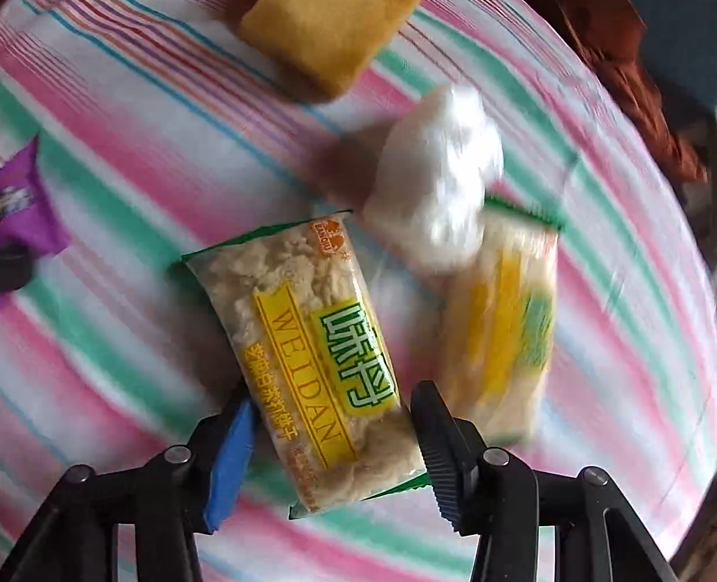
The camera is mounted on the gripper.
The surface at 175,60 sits 0.116 m from the camera.
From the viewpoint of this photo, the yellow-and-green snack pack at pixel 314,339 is 0.104 m away.
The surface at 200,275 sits 0.104 m from the camera.
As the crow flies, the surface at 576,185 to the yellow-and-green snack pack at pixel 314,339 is 0.172 m.
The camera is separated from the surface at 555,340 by 0.160 m.
